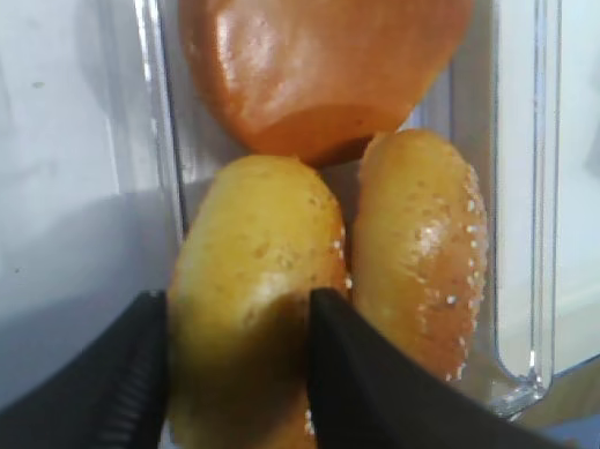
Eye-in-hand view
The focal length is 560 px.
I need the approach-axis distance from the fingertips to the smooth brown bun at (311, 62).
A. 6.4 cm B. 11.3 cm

A

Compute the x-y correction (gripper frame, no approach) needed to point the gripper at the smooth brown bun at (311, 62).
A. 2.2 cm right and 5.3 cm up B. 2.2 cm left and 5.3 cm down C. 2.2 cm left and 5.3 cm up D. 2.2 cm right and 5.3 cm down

A

